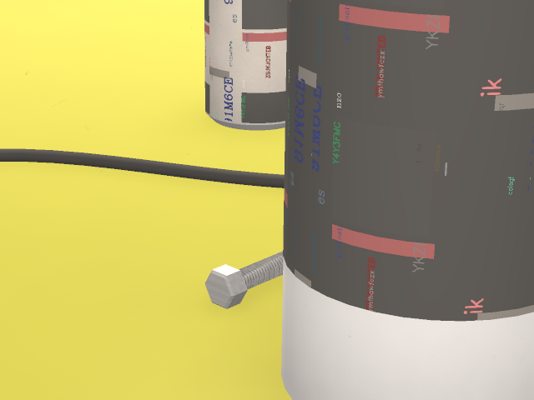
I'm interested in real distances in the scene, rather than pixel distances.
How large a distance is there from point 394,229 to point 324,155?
2.7 centimetres

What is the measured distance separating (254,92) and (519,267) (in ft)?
0.977

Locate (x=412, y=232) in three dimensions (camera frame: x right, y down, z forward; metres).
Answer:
(0.037, 0.008, 0.301)

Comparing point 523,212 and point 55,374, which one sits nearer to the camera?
point 523,212

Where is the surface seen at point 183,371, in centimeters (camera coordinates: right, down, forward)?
(-2.5, 5.3, 36.3)

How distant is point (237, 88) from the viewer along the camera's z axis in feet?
1.926

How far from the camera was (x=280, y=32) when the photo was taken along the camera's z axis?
57.8 centimetres

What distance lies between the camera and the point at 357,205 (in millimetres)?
305

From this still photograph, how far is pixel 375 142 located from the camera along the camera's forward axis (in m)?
0.297

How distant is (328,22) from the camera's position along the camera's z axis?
29.7 centimetres

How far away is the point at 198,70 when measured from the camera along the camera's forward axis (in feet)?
2.329

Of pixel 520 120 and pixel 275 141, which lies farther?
pixel 275 141

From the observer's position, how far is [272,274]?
41.7cm

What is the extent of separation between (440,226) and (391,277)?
0.020 m

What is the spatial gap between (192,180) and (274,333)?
0.153 meters

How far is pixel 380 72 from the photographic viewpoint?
0.952 ft

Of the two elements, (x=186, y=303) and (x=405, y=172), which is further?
(x=186, y=303)

